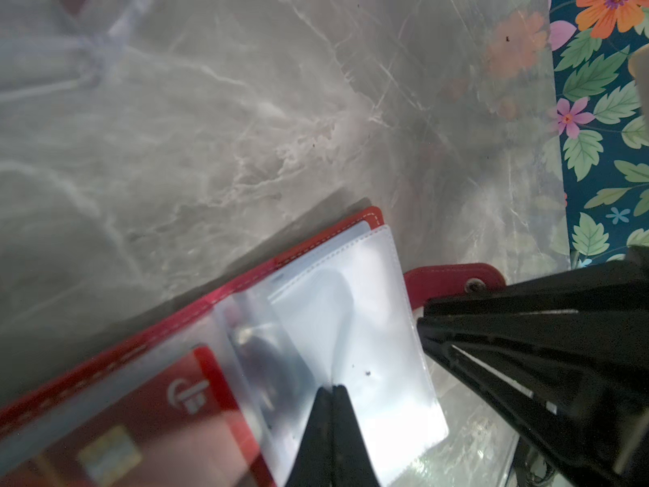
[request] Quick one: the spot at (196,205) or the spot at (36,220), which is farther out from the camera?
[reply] the spot at (196,205)
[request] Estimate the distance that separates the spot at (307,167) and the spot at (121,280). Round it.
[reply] 7 centimeters
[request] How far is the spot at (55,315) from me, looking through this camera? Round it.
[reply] 7 centimeters
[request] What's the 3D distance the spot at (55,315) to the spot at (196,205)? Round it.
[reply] 4 centimeters
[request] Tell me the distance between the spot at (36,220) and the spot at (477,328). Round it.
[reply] 14 centimeters
